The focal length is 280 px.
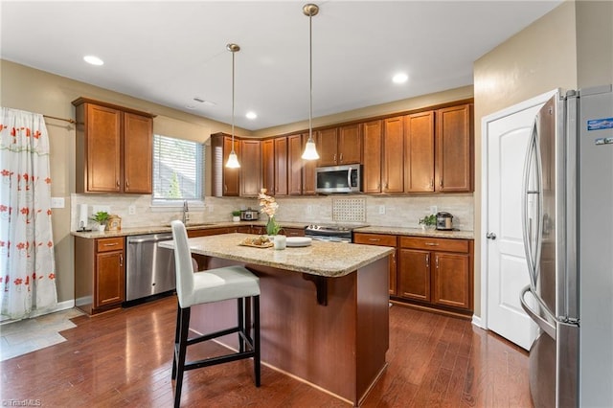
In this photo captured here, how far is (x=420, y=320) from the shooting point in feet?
10.2

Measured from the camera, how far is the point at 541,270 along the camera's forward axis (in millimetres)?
1562

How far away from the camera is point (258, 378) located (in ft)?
6.40

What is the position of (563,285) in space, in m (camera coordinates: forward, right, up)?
(1.34, 1.23, -0.39)

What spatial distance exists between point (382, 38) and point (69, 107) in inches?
146

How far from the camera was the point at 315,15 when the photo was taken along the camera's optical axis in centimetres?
228

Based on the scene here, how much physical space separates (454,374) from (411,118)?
295 cm

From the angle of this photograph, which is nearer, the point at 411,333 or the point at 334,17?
the point at 334,17

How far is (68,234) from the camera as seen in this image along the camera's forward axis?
343cm

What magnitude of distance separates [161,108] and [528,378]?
5274mm

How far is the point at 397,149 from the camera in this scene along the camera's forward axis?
3873 mm

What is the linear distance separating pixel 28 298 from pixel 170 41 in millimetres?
3087

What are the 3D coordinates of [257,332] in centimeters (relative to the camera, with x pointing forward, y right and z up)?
(193, -34, -89)

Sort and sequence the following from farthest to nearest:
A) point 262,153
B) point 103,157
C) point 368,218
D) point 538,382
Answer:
point 262,153 > point 368,218 > point 103,157 > point 538,382

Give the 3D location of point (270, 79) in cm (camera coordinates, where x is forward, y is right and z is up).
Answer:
(347, -44, 153)

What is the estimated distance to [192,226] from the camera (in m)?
4.39

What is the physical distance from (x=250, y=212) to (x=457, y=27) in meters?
4.27

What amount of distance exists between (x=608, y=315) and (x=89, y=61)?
455 cm

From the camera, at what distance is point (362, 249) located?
83.0 inches

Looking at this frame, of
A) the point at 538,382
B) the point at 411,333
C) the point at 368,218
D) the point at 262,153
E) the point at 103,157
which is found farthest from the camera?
the point at 262,153

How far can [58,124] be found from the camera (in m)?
3.35

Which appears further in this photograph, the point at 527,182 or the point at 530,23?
the point at 530,23

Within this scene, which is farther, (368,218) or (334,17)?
(368,218)
